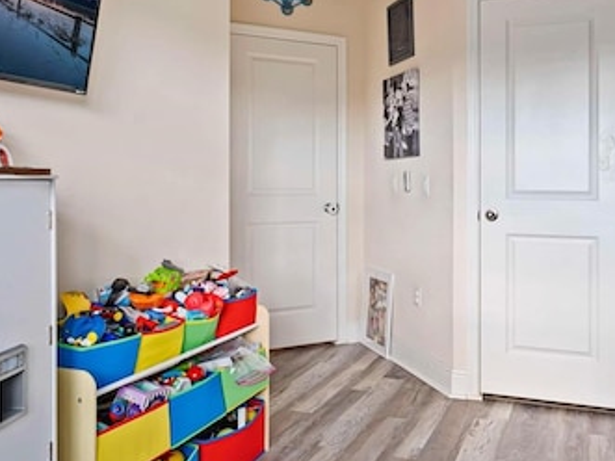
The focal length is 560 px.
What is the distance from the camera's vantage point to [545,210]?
2584mm

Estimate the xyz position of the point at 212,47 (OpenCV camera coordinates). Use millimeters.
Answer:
(-392, -790, 2490)

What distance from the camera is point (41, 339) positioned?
1542 mm

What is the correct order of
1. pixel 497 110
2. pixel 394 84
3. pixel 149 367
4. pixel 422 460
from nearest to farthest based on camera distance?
pixel 149 367
pixel 422 460
pixel 497 110
pixel 394 84

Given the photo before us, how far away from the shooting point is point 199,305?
2.05 m

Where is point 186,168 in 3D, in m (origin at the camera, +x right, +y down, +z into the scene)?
(-0.48, -0.26, 2.44)

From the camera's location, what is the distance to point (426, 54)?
119 inches

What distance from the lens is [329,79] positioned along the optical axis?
377cm

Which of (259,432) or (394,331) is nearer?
(259,432)

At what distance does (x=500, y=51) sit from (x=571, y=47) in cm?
34

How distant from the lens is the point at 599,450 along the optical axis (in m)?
2.17

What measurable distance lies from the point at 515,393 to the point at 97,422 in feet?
6.35

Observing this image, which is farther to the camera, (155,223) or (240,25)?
(240,25)

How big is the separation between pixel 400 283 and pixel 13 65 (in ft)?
7.67

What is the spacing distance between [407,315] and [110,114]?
2.00m

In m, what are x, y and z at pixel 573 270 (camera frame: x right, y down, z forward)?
(1.27, 0.19, 2.54)

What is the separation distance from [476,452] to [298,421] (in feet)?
2.72

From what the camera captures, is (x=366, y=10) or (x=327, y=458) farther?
(x=366, y=10)

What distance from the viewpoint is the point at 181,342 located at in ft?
6.35

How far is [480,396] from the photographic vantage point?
9.18ft

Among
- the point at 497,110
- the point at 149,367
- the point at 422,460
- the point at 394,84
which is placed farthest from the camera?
the point at 394,84

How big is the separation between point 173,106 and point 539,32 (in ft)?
5.62

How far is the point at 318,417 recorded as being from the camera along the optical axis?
8.83 feet
